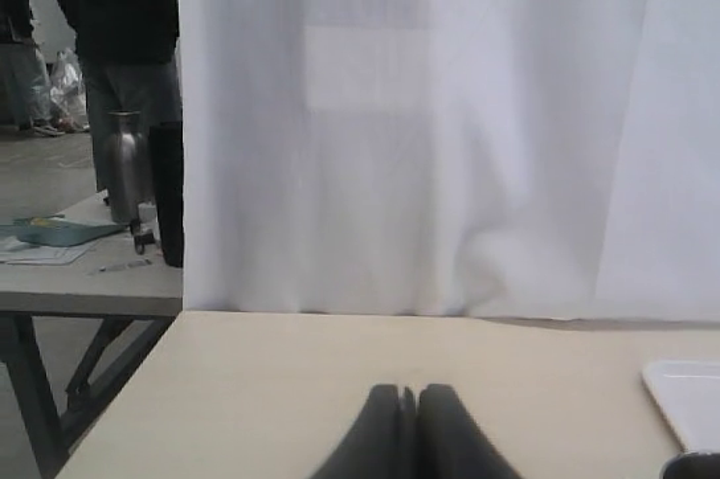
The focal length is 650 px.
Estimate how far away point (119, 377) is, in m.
1.11
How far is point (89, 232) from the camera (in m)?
1.00
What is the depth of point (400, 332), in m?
0.68
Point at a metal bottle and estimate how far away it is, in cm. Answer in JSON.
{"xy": [130, 181], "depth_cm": 102.0}
